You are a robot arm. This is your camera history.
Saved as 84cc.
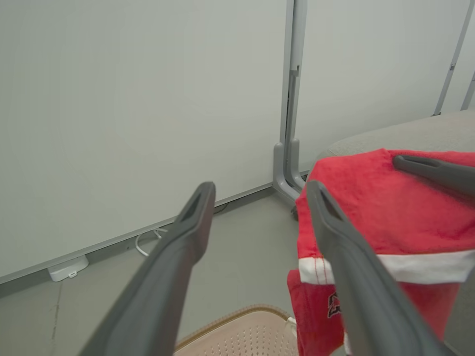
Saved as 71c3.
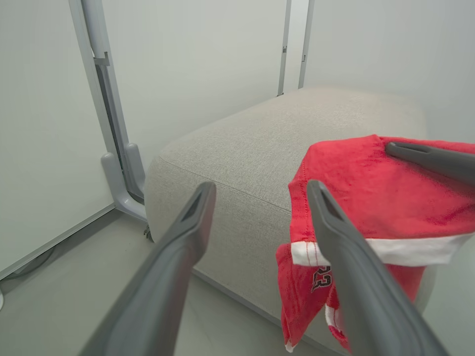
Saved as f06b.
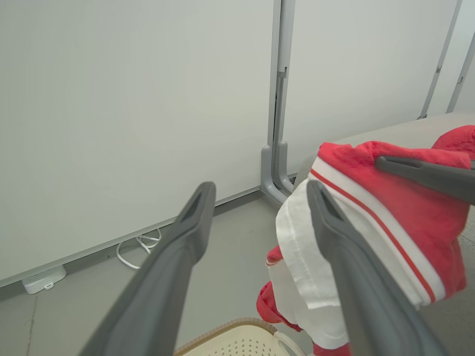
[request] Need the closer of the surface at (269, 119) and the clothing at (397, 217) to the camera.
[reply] the clothing at (397, 217)
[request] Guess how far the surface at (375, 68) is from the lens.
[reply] approximately 960 millimeters
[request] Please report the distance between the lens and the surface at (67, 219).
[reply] approximately 645 millimeters
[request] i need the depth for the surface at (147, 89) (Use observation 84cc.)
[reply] approximately 607 millimeters
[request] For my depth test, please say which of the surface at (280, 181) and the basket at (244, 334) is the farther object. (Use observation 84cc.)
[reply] the surface at (280, 181)
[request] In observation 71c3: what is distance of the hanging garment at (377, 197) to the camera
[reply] approximately 156 millimeters
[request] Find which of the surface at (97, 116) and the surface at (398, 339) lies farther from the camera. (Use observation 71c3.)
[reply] the surface at (97, 116)
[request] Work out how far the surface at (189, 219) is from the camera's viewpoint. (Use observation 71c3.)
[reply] approximately 87 millimeters
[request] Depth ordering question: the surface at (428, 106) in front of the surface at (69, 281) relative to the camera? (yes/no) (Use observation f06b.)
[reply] no
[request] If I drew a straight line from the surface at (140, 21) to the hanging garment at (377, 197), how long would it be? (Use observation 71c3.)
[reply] approximately 784 millimeters
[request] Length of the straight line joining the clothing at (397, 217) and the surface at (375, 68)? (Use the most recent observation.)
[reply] approximately 1070 millimeters
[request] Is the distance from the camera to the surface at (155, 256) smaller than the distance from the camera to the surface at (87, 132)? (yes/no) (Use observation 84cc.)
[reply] yes
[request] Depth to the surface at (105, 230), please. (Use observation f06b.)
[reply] approximately 708 millimeters
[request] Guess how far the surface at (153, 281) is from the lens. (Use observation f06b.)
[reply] approximately 67 millimeters
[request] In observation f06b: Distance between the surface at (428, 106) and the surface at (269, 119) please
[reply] approximately 1194 millimeters
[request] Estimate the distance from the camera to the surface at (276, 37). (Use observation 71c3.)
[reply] approximately 1303 millimeters
